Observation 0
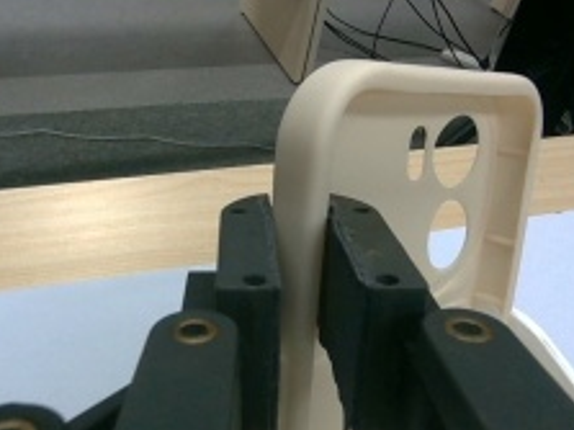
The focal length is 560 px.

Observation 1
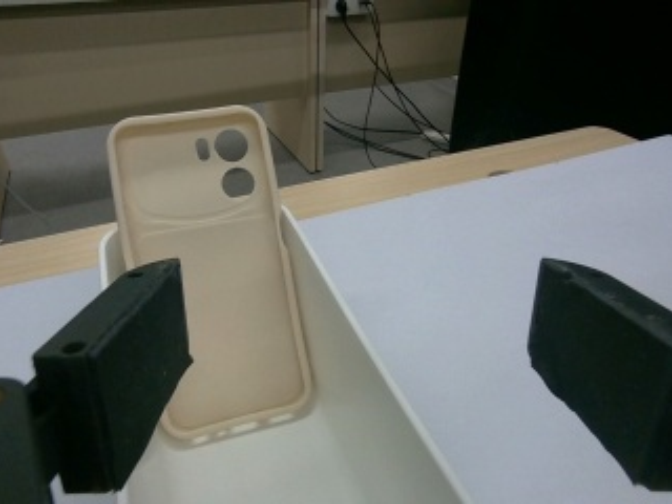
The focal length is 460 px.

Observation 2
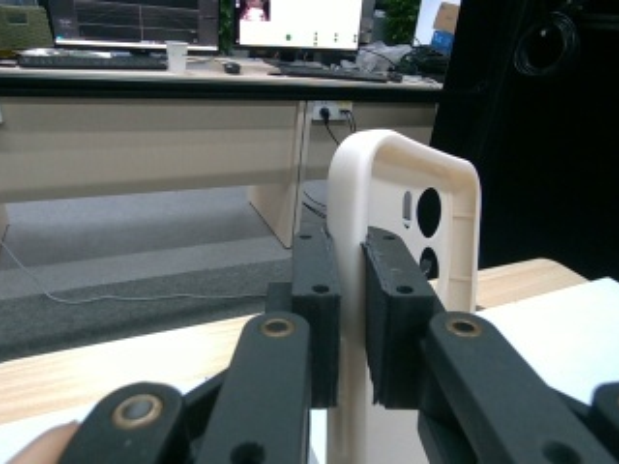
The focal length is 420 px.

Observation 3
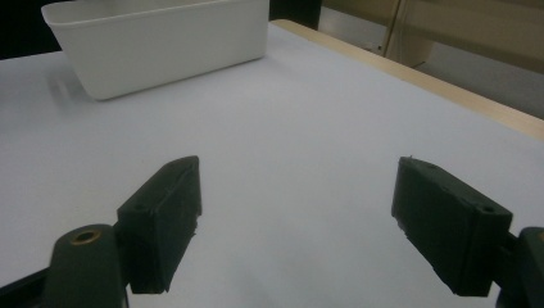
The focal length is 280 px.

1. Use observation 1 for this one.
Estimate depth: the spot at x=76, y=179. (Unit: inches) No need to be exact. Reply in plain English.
It's roughly 73 inches from the lens.
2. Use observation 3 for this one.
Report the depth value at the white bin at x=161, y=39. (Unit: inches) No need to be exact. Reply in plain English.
Around 13 inches.
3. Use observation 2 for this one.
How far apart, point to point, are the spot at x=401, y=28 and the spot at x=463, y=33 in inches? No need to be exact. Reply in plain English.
They're about 61 inches apart.
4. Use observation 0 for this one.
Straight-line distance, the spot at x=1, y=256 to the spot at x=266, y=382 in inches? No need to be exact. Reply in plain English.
Just about 10 inches.
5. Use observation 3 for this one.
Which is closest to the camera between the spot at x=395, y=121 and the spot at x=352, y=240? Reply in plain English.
the spot at x=352, y=240
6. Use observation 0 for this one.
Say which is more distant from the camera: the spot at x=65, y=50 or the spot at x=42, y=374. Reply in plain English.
The spot at x=65, y=50 is farther.
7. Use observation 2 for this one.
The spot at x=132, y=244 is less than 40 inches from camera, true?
no
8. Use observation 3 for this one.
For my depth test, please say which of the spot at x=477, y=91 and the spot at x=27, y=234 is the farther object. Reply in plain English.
It would be the spot at x=477, y=91.
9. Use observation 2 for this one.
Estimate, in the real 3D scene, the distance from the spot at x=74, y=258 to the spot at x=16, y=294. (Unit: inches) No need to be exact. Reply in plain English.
My estimate is 11 inches.
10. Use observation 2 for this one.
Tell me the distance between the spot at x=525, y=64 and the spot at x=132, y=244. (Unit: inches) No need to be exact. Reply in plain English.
My estimate is 65 inches.
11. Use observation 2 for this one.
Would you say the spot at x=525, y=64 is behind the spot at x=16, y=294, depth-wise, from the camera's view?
no
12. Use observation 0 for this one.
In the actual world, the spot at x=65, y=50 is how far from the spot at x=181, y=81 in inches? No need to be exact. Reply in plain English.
Straight line: 16 inches.
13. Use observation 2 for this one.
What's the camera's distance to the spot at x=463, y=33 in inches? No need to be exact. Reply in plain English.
Maybe 50 inches.
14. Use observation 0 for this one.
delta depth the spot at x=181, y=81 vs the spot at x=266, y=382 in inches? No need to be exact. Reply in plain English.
Estimated 64 inches.
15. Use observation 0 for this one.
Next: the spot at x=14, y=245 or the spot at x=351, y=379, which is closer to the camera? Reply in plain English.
That's the spot at x=351, y=379.
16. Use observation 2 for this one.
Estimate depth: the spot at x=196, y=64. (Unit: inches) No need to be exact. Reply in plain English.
60 inches or so.
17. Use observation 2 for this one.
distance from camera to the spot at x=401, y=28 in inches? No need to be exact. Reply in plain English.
Somewhere near 104 inches.
